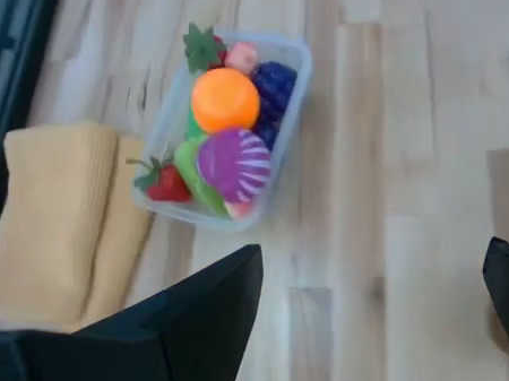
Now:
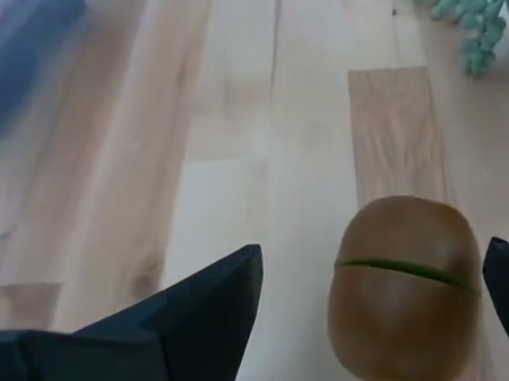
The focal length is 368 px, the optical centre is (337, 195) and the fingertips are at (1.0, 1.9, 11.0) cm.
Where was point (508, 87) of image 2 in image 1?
out of view
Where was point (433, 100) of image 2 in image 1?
out of view
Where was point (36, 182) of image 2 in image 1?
[301, 227]
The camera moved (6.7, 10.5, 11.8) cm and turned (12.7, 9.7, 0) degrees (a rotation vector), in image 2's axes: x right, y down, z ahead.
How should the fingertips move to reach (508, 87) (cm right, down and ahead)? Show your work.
In image 1: out of view, so can't triangulate
Depth ≈ 20.1 cm
Right of the camera = (x - centre x) * depth / focal length = (508 - 337) * 20.1 / 368 = 9.3 cm
Down from the camera = (y - centre y) * depth / focal length = (87 - 195) * 20.1 / 368 = -5.9 cm
From the fingertips = (right, down, depth) - fingertips = (9.3, -5.9, 20.1) - (1.0, 1.9, 11.0) = (8.3, -7.8, 9.1) cm
Between the fingers? no
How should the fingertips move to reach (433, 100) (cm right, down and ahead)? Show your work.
In image 1: out of view, so can't triangulate
Depth ≈ 19.9 cm
Right of the camera = (x - centre x) * depth / focal length = (433 - 337) * 19.9 / 368 = 5.2 cm
Down from the camera = (y - centre y) * depth / focal length = (100 - 195) * 19.9 / 368 = -5.1 cm
From the fingertips = (right, down, depth) - fingertips = (5.2, -5.1, 19.9) - (1.0, 1.9, 11.0) = (4.2, -7.0, 8.9) cm
Between the fingers? no
